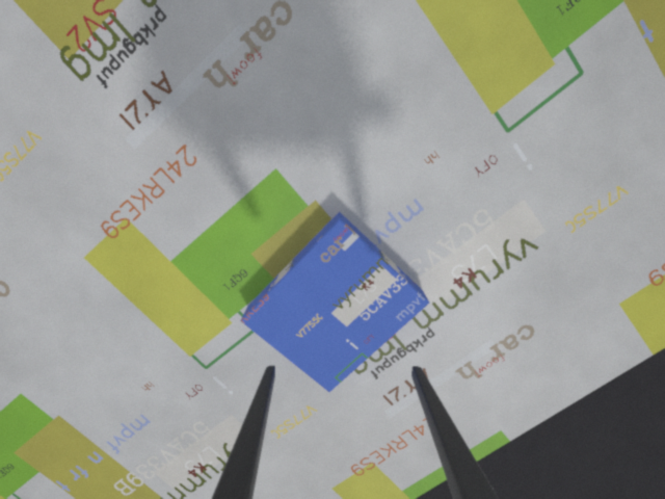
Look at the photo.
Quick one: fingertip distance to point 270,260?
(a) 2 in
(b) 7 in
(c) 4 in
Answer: c
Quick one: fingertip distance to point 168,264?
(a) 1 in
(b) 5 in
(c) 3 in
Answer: b
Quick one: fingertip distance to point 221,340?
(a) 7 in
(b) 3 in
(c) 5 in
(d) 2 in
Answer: c
